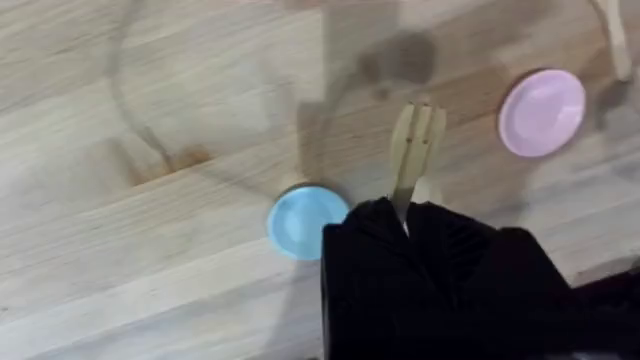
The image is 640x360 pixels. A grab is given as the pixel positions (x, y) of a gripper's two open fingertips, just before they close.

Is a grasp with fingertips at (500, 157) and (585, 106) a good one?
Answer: Yes

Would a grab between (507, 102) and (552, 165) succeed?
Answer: No

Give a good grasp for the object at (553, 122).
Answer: [[514, 157], [560, 64]]

